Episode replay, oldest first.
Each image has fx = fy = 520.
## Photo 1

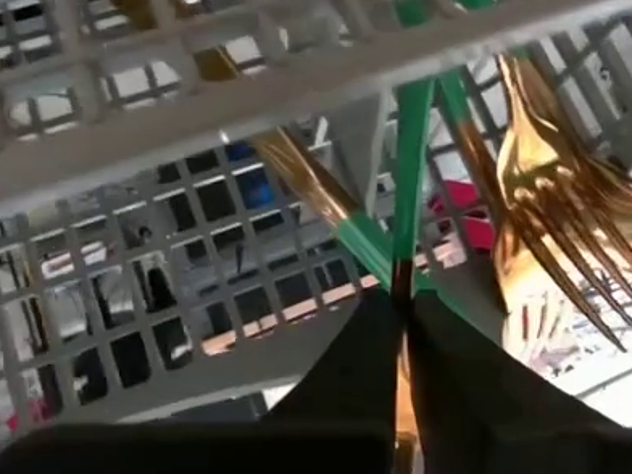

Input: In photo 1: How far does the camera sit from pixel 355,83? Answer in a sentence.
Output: The camera is 66 millimetres from pixel 355,83.
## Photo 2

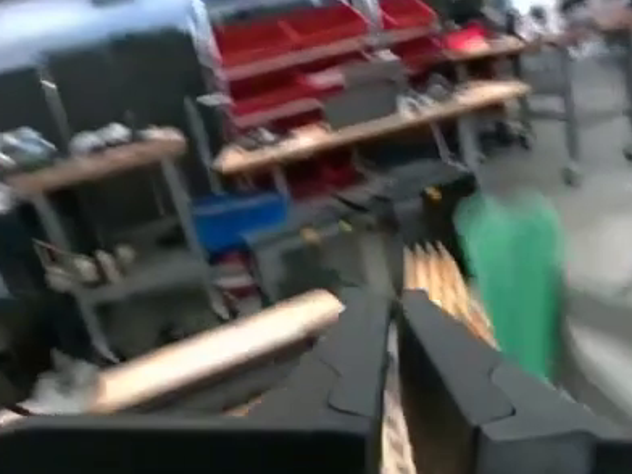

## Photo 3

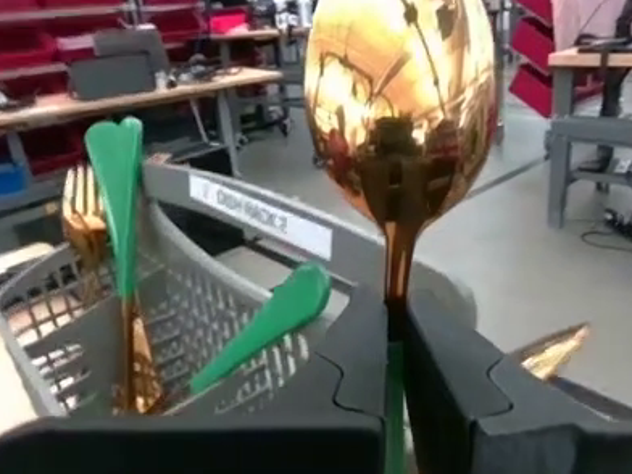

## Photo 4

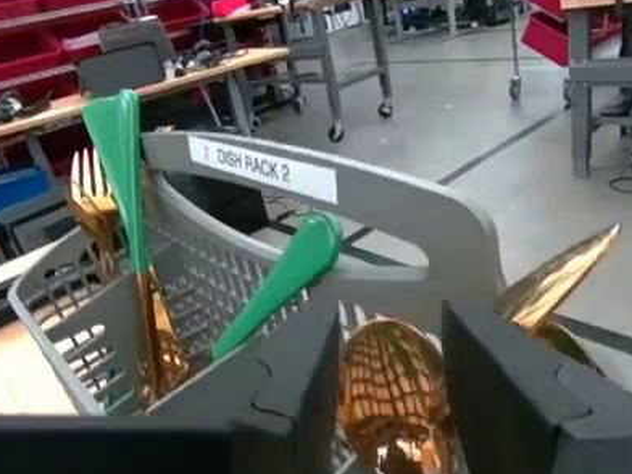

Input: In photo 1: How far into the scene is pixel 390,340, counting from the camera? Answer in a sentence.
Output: Its depth is about 78 millimetres.
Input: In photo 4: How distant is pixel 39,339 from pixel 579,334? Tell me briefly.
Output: About 1578 millimetres apart.
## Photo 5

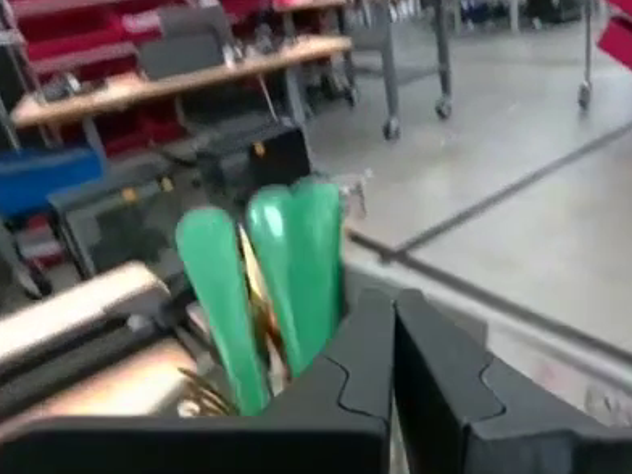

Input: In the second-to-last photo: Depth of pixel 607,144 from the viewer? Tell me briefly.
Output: Depth: 2672 millimetres.
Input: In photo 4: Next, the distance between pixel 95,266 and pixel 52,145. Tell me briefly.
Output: Around 3328 millimetres.
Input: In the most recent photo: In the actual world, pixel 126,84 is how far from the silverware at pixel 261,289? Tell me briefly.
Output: Looks like 2956 millimetres.
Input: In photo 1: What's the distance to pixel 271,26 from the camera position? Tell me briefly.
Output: 70 millimetres, roughly.
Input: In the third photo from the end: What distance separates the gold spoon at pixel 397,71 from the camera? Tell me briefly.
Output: Looks like 91 millimetres.
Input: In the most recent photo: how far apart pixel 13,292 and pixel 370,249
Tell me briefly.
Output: Roughly 1631 millimetres.
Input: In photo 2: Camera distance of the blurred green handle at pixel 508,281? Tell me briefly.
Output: Close to 192 millimetres.
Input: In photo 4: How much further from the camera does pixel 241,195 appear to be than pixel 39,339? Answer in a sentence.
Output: That's about 2321 millimetres.
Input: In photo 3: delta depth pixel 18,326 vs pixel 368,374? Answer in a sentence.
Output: My estimate is 264 millimetres.
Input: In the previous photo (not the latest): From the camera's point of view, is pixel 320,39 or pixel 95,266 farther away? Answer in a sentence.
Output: Pixel 320,39 is further.
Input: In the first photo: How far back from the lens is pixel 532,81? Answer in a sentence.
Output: It's roughly 119 millimetres from the lens.
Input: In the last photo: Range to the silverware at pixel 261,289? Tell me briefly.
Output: 179 millimetres.
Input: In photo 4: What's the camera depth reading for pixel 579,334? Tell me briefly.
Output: About 1530 millimetres from the camera.
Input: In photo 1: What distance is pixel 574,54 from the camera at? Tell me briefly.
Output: Maybe 124 millimetres.
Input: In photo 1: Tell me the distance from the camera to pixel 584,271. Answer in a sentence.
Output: The camera is 126 millimetres from pixel 584,271.
